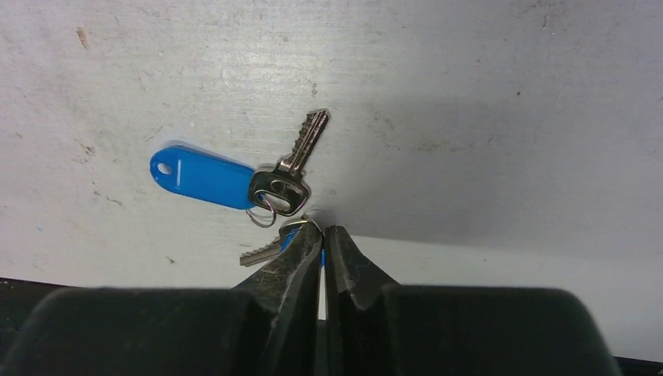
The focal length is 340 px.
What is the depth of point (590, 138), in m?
0.114
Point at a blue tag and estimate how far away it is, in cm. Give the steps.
Position in the image: (194, 174)
Edges: (150, 161), (248, 189)
Apparent size = sqrt((248 - 150)**2 + (189 - 161)**2) = 102 px
Real size ~ 4.2 cm
Distance from the camera = focal length * real size / apparent size = 340 * 4.2 / 102 = 14.0 cm
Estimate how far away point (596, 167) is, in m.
0.120
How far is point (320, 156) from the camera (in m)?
0.134
